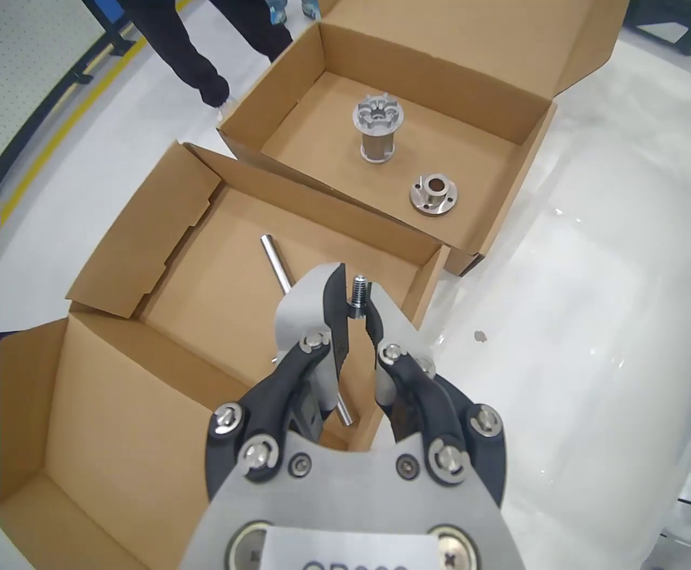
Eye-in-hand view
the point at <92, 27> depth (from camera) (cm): 115.4
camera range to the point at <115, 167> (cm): 113.2
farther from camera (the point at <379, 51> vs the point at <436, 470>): point at <379, 51>
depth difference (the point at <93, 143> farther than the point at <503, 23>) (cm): 91.9
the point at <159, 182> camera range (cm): 28.9
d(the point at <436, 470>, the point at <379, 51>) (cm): 43.0
